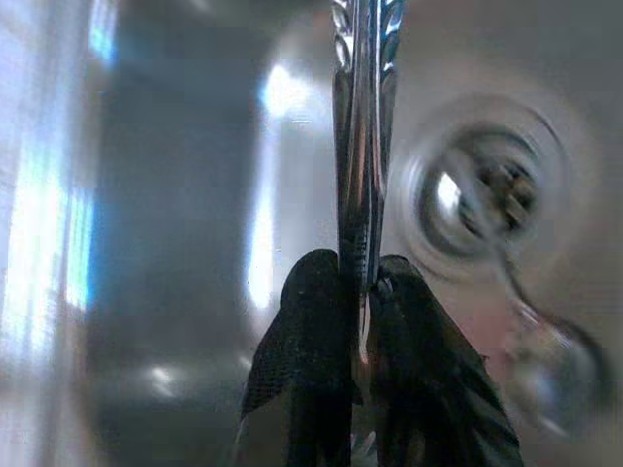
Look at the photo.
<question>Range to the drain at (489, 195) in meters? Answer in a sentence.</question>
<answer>The depth is 0.223 m.</answer>
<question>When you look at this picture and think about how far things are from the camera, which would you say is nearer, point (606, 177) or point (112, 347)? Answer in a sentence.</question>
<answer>It's point (606, 177).</answer>
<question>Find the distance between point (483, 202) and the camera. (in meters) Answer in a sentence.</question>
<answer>I'd say 0.225 m.</answer>
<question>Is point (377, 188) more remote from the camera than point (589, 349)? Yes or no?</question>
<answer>no</answer>
